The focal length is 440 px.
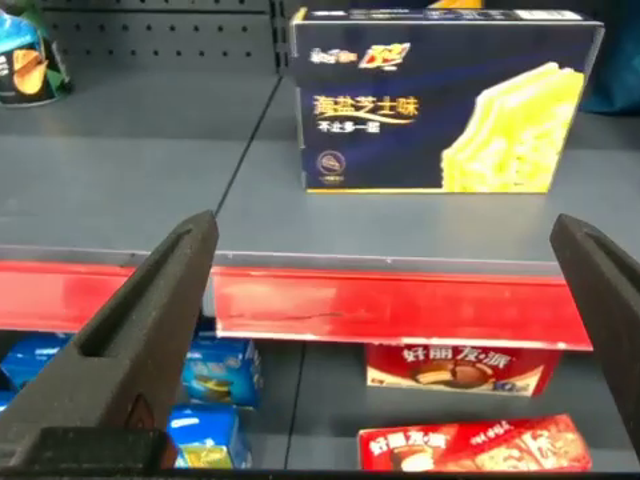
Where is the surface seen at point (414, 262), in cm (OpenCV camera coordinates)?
(5.3, 1.2, 23.9)

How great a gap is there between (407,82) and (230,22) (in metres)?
0.267

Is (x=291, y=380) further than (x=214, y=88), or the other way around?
(x=291, y=380)

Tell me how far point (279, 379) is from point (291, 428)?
0.210ft

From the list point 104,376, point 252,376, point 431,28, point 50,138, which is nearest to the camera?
point 104,376

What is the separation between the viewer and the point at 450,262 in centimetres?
23.6

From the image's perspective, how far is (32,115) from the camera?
0.397 metres

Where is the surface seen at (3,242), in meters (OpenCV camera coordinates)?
(-0.183, 0.001, 0.267)

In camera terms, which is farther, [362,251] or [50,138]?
[50,138]

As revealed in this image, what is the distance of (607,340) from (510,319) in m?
0.163

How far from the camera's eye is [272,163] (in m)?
0.321

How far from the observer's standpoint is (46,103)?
41.4cm

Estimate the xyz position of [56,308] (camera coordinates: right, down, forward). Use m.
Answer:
(-0.158, 0.042, 0.277)

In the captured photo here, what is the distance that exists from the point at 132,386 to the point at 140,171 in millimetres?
272

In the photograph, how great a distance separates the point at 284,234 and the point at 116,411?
19.2cm

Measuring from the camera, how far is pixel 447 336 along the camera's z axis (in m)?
0.254

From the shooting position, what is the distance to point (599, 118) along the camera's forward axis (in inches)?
13.96

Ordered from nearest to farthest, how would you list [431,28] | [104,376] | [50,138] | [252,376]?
[104,376] < [431,28] < [50,138] < [252,376]

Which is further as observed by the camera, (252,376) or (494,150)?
(252,376)

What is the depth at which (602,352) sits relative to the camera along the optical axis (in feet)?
0.307

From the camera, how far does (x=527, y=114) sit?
9.62 inches

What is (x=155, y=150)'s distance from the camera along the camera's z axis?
0.344 m

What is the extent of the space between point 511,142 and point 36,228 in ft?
0.955
